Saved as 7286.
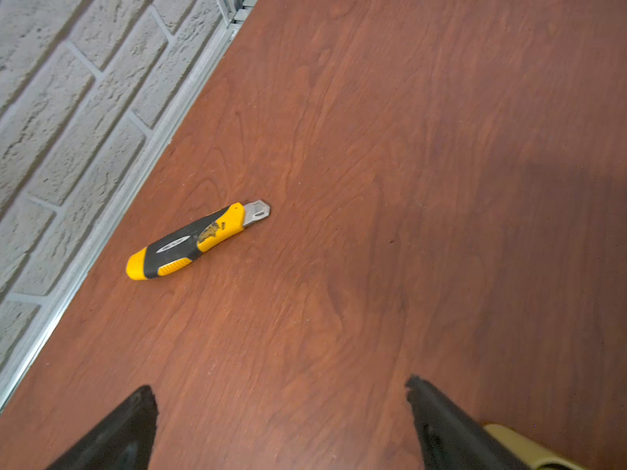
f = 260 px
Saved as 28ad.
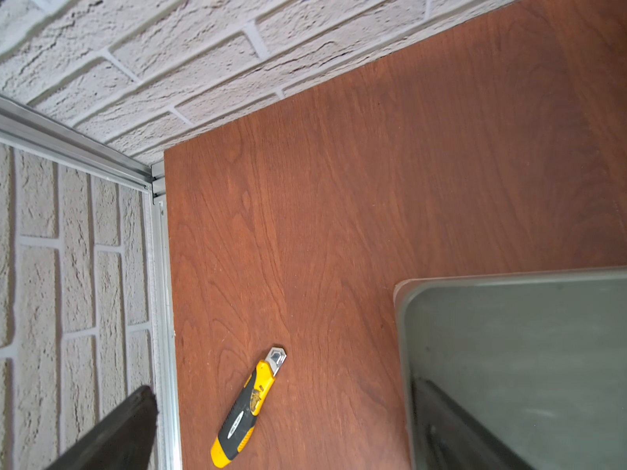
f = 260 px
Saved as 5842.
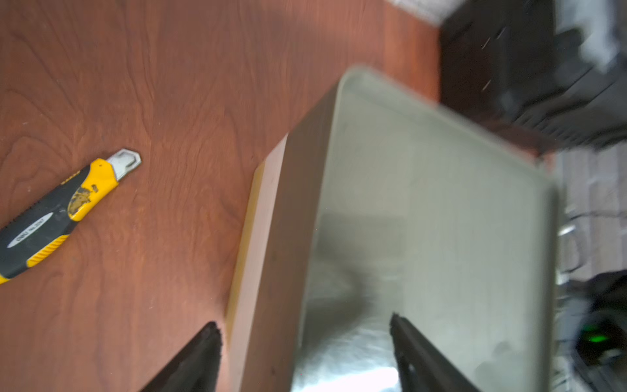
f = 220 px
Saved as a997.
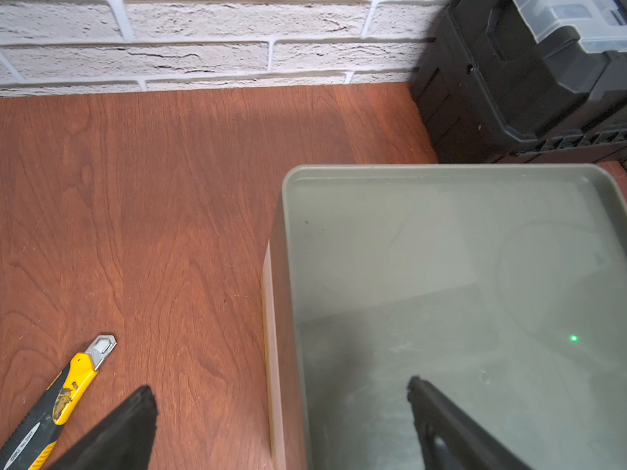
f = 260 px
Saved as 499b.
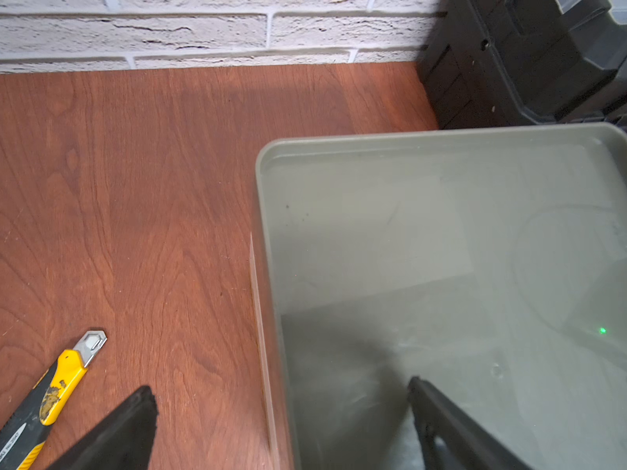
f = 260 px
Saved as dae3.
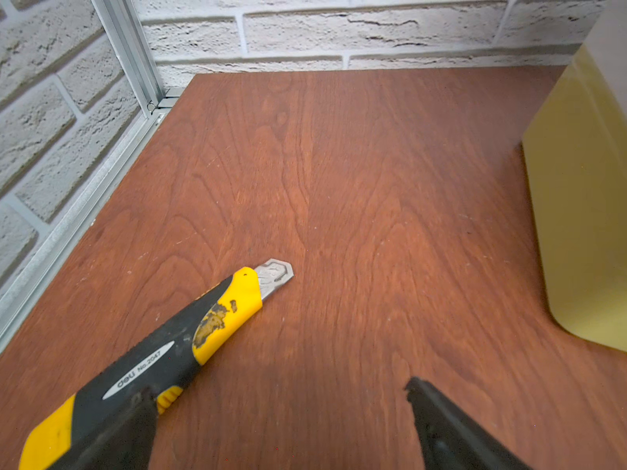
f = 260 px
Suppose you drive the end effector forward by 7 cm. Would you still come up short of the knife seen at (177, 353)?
No
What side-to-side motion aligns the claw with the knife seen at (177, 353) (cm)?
Left: 5.7 cm
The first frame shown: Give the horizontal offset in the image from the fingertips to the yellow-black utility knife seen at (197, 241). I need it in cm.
Left: 9.0 cm
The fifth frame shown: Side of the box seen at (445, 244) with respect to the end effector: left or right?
Right
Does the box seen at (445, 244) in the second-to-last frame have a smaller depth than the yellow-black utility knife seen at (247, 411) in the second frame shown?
Yes
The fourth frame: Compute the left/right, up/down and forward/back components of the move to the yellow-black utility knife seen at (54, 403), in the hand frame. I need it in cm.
Left: 22.2 cm, down: 15.4 cm, forward: 9.8 cm
